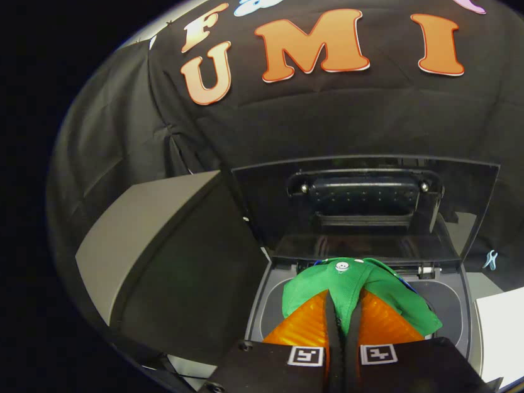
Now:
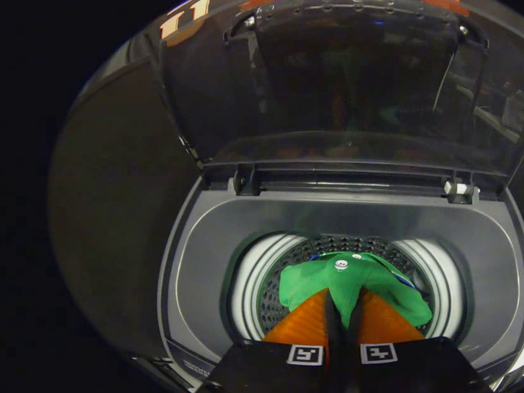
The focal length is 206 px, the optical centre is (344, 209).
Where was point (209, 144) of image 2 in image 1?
[277, 241]
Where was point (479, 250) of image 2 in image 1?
[443, 303]
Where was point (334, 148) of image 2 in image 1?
[354, 251]
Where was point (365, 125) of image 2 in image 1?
[370, 241]
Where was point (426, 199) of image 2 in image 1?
[406, 277]
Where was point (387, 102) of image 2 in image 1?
[381, 231]
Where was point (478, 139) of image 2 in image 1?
[437, 242]
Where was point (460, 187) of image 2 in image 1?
[427, 269]
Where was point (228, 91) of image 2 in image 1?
[291, 218]
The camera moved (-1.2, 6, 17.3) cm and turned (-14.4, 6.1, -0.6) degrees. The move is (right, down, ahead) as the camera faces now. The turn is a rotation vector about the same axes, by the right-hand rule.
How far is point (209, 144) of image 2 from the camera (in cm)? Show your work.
Match in image 1: (277, 241)
Lens distortion: too large to triangulate
Depth by eye ~ 18.5 cm
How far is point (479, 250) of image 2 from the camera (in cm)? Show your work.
Match in image 1: (443, 303)
Lens distortion: too large to triangulate
Depth by eye ~ 19.7 cm
